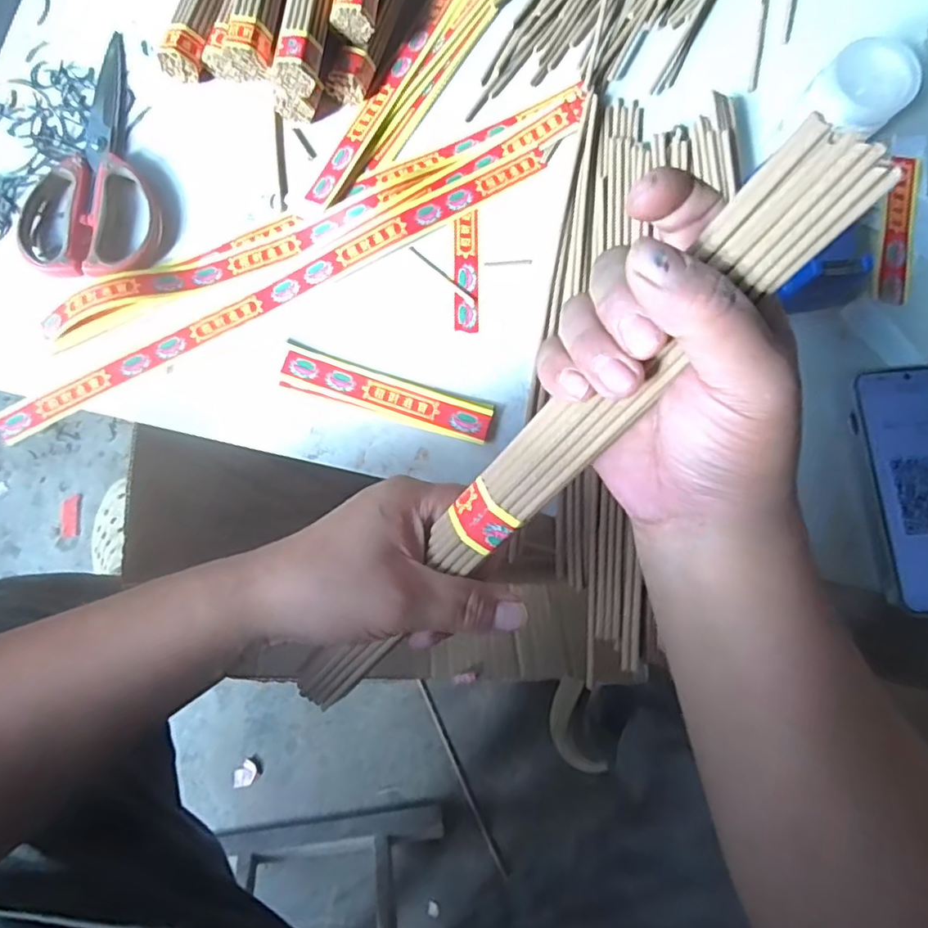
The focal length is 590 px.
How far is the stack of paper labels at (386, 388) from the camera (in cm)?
40.9
